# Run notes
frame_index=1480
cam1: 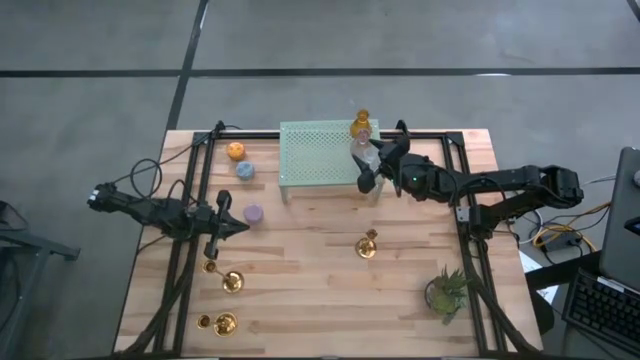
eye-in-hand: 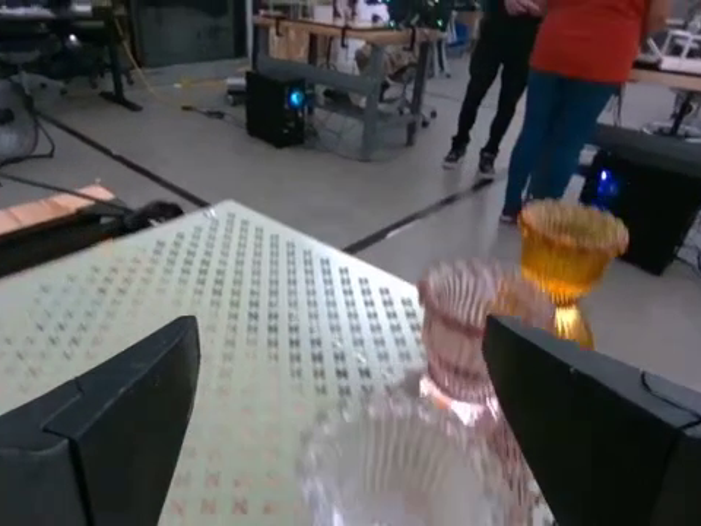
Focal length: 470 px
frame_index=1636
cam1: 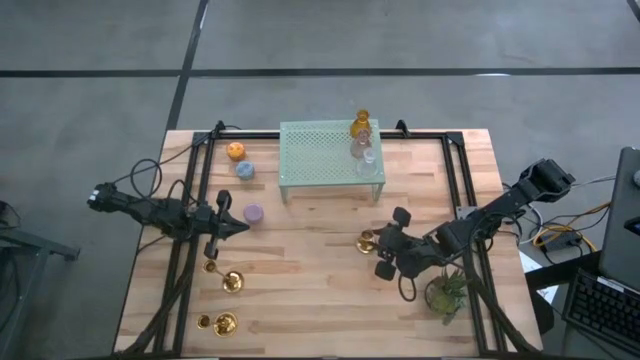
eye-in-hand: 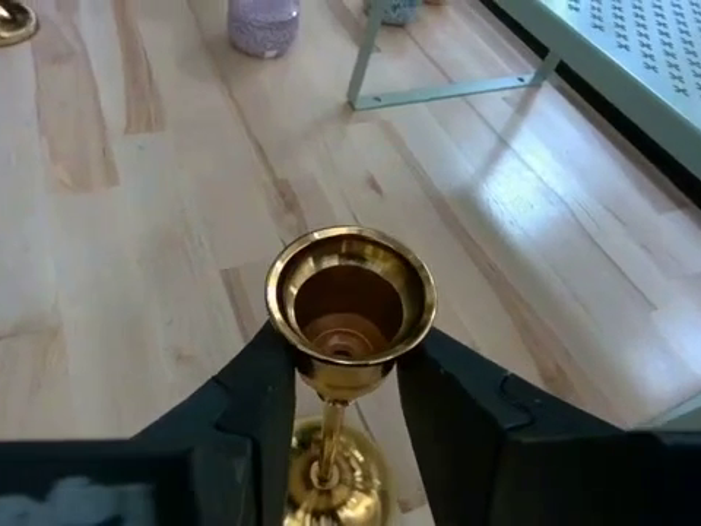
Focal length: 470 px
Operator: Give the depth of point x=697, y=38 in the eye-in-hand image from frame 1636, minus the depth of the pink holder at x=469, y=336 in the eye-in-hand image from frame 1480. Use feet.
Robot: 0.4 feet.
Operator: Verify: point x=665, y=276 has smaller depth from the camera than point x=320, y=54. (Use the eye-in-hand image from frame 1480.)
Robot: Yes.
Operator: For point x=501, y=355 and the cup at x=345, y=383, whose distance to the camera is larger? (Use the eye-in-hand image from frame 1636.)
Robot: Point x=501, y=355.
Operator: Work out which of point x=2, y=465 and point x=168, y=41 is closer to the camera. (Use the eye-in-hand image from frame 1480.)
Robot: Point x=2, y=465.
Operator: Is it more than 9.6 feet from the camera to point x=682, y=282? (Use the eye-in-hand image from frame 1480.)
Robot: No.
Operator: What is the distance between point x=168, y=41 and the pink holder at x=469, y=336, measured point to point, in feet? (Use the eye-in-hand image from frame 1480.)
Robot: ~17.4 feet.
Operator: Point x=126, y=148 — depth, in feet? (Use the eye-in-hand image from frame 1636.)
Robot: ~1.0 feet.
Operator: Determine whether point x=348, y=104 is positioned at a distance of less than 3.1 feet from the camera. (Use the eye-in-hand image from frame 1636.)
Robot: Yes.
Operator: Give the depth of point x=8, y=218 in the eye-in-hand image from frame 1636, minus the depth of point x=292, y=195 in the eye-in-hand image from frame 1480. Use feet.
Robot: -8.1 feet.
